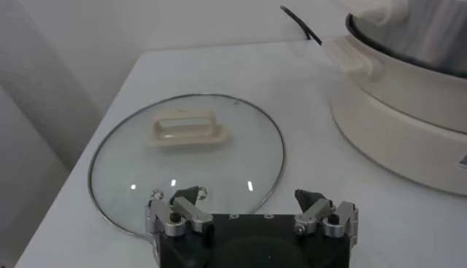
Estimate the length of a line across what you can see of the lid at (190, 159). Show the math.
Actual size: about 26.9 cm
Edge pixels: (88, 181), (282, 140)
Size in the image = sqrt((282 - 88)^2 + (181 - 140)^2) = 198 px
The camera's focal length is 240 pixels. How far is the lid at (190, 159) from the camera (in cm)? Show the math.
Depth = focal length * actual size / size in the image = 240 * 26.9 / 198 = 32.6 cm
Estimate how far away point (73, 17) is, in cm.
55.0
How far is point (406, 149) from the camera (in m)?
0.270
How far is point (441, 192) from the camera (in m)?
0.280
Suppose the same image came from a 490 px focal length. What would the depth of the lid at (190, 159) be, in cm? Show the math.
Depth = focal length * actual size / size in the image = 490 * 26.9 / 198 = 66.6 cm
